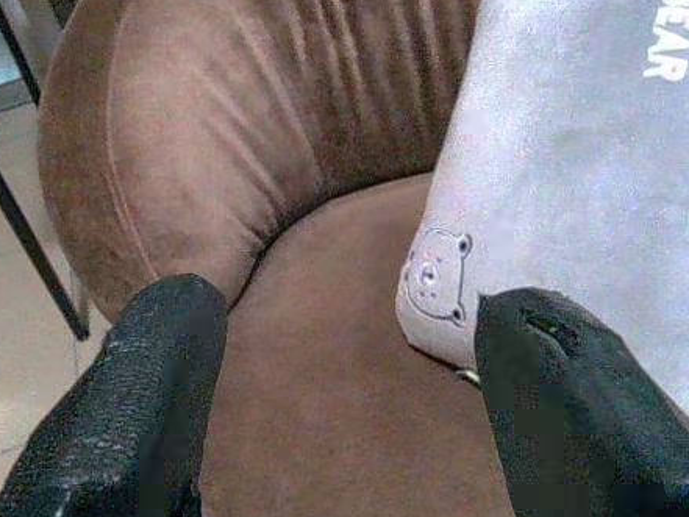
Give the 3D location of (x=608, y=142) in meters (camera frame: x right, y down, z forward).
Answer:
(0.177, -0.078, 0.443)

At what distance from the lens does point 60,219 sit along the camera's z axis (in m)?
0.574

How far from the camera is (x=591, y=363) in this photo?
77 millimetres

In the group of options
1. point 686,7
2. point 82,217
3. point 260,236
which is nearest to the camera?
point 686,7

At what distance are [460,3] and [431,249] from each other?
0.350 m

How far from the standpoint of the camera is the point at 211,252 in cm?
65.5

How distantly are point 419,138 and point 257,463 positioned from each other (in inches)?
17.57

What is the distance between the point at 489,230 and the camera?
0.487 m

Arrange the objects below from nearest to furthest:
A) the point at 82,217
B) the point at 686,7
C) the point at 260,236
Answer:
the point at 686,7 → the point at 82,217 → the point at 260,236

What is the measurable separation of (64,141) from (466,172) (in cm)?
36.1

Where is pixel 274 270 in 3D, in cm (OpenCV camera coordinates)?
(-8.1, 1.5, 73.9)

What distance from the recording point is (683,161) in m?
0.432

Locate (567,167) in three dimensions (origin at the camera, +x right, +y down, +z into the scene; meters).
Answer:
(0.154, -0.062, 0.453)

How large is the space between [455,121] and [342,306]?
8.64 inches

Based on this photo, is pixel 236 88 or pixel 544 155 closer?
pixel 544 155

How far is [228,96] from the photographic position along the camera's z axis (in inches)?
26.72

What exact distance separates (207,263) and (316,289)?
0.123 m

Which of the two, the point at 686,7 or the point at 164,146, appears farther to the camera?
the point at 164,146

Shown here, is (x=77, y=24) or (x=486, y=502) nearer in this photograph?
(x=486, y=502)

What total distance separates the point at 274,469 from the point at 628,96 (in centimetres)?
40.5

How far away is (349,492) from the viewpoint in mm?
533

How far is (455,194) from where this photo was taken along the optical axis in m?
0.522

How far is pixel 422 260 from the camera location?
0.539 meters
